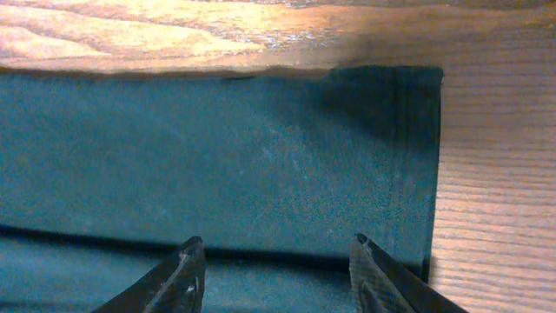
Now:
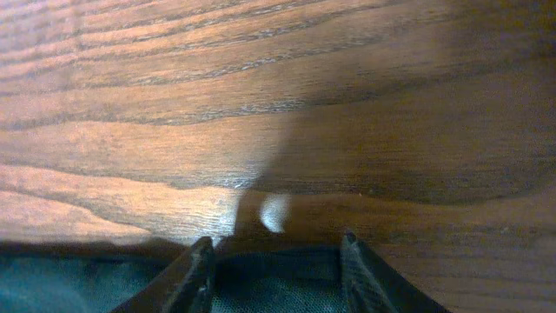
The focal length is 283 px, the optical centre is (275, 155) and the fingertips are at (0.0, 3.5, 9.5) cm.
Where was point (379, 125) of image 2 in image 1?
out of view
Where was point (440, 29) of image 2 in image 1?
out of view
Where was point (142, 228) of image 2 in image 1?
[259, 44]
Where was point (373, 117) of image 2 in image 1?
out of view
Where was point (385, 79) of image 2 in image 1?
out of view
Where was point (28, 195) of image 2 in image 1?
[149, 23]
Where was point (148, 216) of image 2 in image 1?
[266, 34]
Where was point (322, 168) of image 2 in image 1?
out of view
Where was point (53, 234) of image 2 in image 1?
[171, 56]
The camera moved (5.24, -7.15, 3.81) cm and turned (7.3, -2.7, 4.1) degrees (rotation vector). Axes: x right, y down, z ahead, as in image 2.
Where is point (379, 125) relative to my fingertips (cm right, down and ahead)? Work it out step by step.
Match in image 1: out of view, so can't triangulate
Depth by eye ≈ 9.2 cm
Right of the camera = (x − centre x) × depth / focal length = (379 − 275) × 9.2 / 283 = 3.4 cm
Down from the camera = (y − centre y) × depth / focal length = (125 − 155) × 9.2 / 283 = -1.0 cm
Offset = (right, down, depth) − fingertips = (3.4, -1.0, 9.2) − (0.0, 3.5, 9.5) = (3.4, -4.5, -0.3) cm
Between the fingers? no
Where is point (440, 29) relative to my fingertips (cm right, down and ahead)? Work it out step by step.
Match in image 1: out of view, so can't triangulate
Depth by eye ≈ 8.5 cm
Right of the camera = (x − centre x) × depth / focal length = (440 − 275) × 8.5 / 283 = 5.0 cm
Down from the camera = (y − centre y) × depth / focal length = (29 − 155) × 8.5 / 283 = -3.8 cm
Offset = (right, down, depth) − fingertips = (5.0, -3.8, 8.5) − (0.0, 3.5, 9.5) = (5.0, -7.3, -1.0) cm
Between the fingers? no
